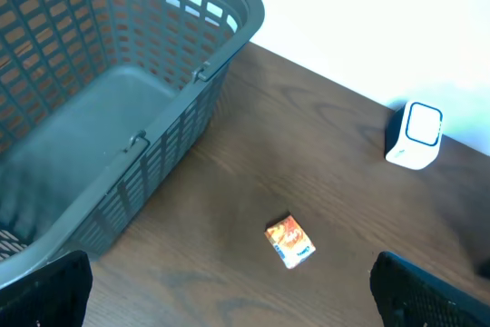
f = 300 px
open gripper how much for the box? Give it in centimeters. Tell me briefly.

5.7 cm wide.

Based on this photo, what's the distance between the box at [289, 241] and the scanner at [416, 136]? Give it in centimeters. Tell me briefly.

It comes to 34.6 cm.

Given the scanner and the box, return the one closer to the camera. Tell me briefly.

The box sits closer.

